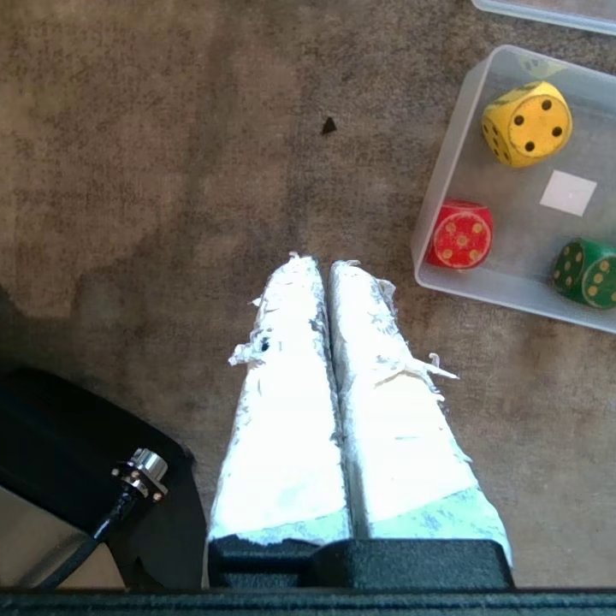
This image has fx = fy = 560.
Is the breadth of the red die near (461, 235) smaller than 9.9 cm? True or false?
true
How far does the yellow die near (527, 124) lie from the point of view of this shot?
40.5 cm
